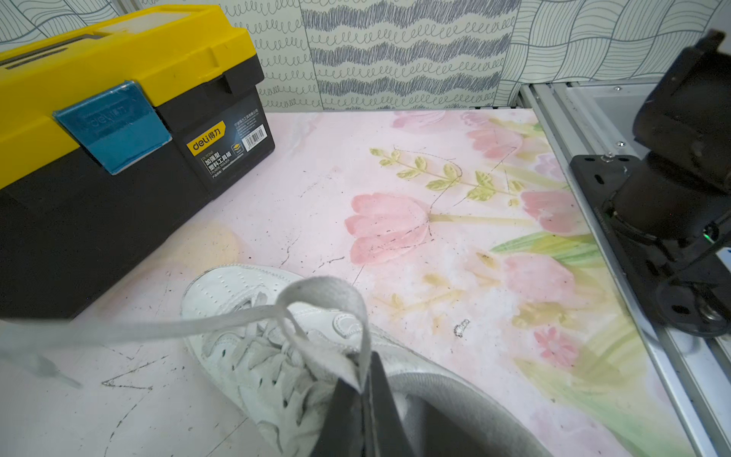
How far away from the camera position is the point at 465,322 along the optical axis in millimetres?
223

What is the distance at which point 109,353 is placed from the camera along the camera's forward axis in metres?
0.239

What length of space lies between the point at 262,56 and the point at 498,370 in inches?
23.98

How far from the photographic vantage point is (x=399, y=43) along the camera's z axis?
458 mm

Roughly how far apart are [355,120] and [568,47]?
36.6cm

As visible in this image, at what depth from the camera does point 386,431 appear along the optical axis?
0.061 metres

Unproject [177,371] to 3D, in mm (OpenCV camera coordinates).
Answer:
(-159, 122, 223)

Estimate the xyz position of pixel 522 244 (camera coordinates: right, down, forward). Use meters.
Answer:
(0.166, 0.021, 0.264)

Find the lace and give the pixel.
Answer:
[79, 332]

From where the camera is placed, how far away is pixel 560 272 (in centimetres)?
24.1

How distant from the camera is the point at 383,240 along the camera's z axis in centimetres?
28.7

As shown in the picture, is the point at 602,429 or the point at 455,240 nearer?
the point at 602,429

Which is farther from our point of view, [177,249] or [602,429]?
[177,249]

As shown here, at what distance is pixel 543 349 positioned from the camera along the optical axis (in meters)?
0.203

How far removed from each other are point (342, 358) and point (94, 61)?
30.7cm

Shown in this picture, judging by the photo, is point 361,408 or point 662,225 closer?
point 361,408

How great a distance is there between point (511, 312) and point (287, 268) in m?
0.219

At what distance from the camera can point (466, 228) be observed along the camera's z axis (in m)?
0.285
